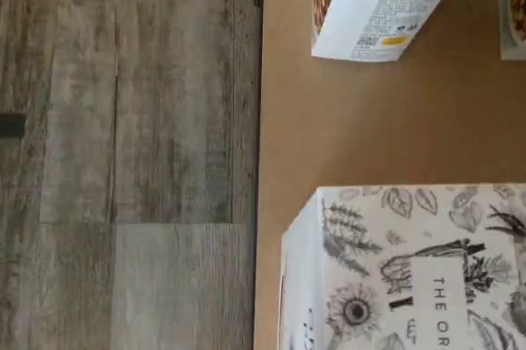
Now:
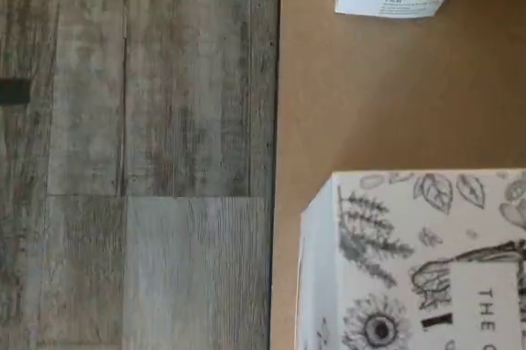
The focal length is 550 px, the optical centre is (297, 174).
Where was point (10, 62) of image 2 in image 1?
[6, 98]
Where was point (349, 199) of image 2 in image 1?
[331, 208]
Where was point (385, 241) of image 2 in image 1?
[360, 241]
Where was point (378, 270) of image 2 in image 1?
[354, 264]
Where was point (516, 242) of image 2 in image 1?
[462, 240]
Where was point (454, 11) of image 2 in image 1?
[416, 56]
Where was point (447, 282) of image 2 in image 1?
[409, 273]
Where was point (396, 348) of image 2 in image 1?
[369, 325]
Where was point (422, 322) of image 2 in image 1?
[390, 304]
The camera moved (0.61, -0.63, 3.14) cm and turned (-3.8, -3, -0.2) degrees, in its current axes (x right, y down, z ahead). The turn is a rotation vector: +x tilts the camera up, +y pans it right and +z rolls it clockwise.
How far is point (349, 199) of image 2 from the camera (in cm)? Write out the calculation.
Same point in image 1: (331, 208)
Lens distortion: small
Corrected for the turn = (331, 208) rotated by (3.8, 3, 0.2) degrees = (360, 172)
Parallax in y = 172 - 199 = -27 px
Pixels from centre = 172 - 174 = -2 px
Depth = (focal length * move down - pixels from centre * move ahead) / parallax = (550 * (-0.63) - (-2) * 3.14) / (-27) = (-346.5 - (-6.28)) / (-27) = -340.22 / (-27) = 12.6 cm
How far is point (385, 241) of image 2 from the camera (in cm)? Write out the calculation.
Same point in image 1: (360, 241)
Lens distortion: small
Corrected for the turn = (360, 241) rotated by (3.8, 3, 0.2) degrees = (389, 205)
Parallax in y = 205 - 241 = -36 px
Pixels from centre = 205 - 174 = 31 px
Depth = (focal length * move down - pixels from centre * move ahead) / parallax = (550 * (-0.63) - 31 * 3.14) / (-36) = (-346.5 - 97.34) / (-36) = -443.84 / (-36) = 12.3 cm
